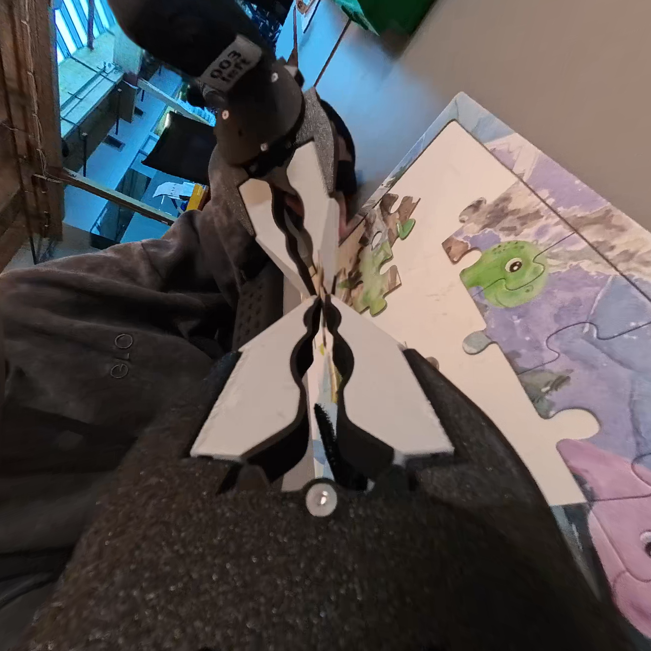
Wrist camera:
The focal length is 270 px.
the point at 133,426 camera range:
15.6 in
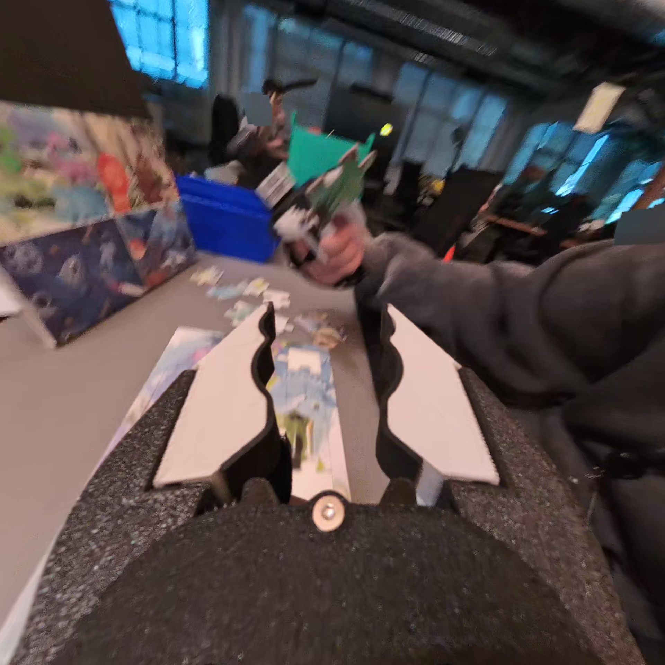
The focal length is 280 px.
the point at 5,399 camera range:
10.0 in
